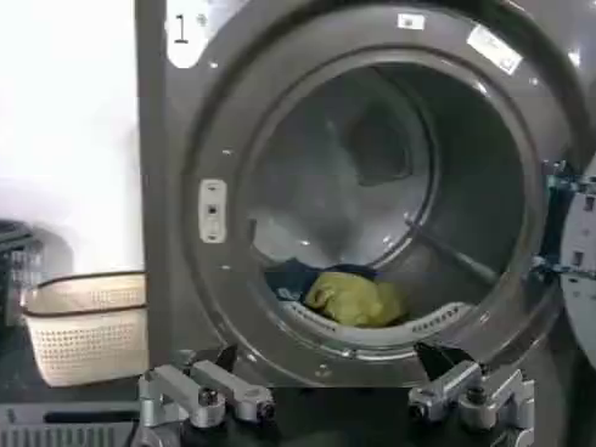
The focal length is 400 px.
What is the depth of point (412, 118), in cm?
18.9
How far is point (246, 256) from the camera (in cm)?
8.7
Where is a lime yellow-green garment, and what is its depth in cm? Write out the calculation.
Location: (358, 300)
Edges: (311, 290), (403, 313)
Size in pixels = sqrt((403 - 311)**2 + (313 - 290)**2) = 95 px
True size ~ 3.5 cm
Depth = focal length * true size / size in pixels = 400 * 3.5 / 95 = 14.7 cm
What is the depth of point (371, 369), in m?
0.095
